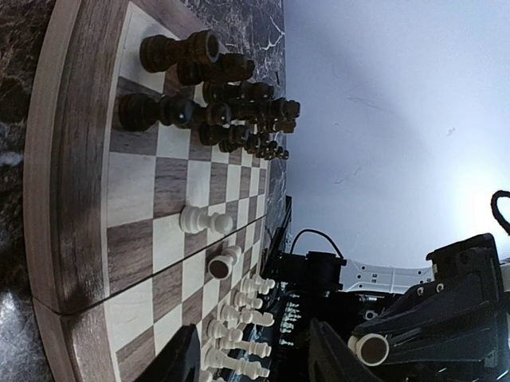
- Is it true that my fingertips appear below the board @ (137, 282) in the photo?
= yes
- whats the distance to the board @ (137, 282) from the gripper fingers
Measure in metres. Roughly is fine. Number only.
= 0.06
